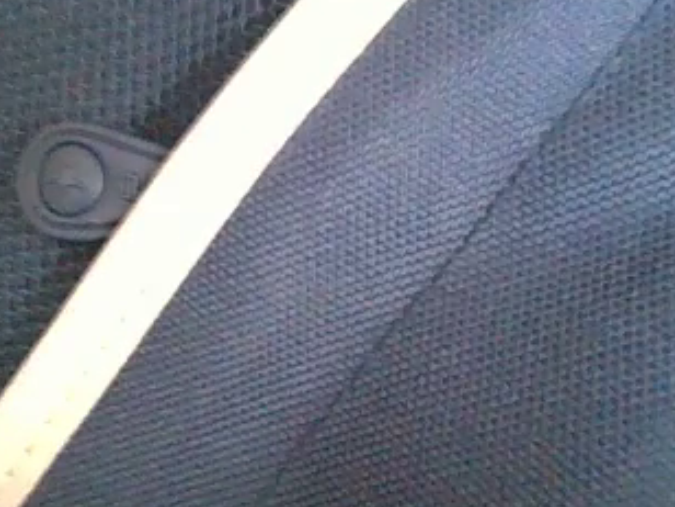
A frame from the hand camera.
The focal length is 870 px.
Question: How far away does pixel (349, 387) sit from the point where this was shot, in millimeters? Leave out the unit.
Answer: 90

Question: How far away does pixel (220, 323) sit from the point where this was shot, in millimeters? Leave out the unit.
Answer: 90

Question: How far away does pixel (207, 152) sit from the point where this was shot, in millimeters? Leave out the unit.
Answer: 91

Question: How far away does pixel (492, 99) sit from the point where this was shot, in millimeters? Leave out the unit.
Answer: 89

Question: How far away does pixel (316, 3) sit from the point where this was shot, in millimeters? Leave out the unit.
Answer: 90

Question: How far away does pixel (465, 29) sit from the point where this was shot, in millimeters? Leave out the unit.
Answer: 89

